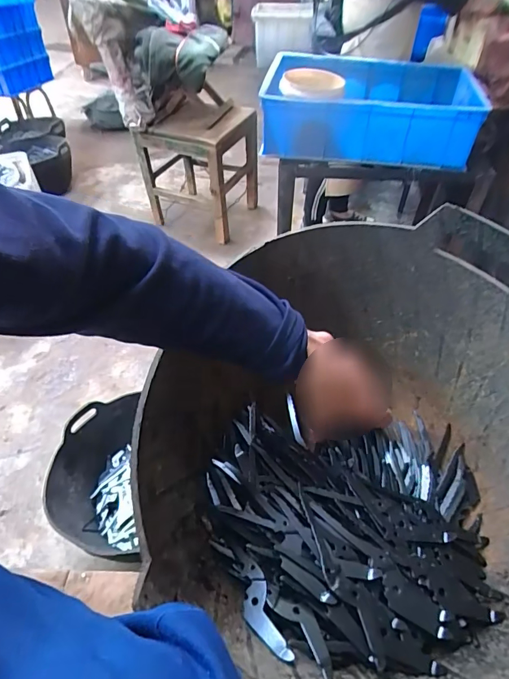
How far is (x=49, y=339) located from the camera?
1.586m

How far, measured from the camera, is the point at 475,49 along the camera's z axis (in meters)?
1.157

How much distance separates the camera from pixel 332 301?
522mm

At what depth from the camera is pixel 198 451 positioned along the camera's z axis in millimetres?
442

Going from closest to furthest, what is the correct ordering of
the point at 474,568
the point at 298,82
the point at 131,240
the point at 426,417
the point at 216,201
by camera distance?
1. the point at 131,240
2. the point at 474,568
3. the point at 426,417
4. the point at 298,82
5. the point at 216,201

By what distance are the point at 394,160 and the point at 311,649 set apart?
1024 mm

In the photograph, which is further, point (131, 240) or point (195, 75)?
point (195, 75)

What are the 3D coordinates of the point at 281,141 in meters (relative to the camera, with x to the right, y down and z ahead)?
(0.068, -0.490, 1.026)

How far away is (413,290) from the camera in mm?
481

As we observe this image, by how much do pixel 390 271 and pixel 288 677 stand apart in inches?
15.31

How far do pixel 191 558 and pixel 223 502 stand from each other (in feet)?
0.242

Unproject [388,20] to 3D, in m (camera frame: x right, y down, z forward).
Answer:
(0.389, -0.927, 1.203)

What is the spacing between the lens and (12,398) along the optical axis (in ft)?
4.633

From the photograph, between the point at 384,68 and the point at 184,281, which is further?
the point at 384,68

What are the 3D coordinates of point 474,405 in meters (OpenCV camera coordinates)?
(0.259, 0.077, 0.487)

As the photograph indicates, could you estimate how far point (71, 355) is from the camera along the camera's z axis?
61.18 inches

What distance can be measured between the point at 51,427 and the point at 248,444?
3.556 feet

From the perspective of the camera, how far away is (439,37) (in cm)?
141.4

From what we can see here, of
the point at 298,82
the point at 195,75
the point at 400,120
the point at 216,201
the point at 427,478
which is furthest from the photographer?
the point at 216,201

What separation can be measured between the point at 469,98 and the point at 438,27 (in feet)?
1.868

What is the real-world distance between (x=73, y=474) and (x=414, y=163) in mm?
1160

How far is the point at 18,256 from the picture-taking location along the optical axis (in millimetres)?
199
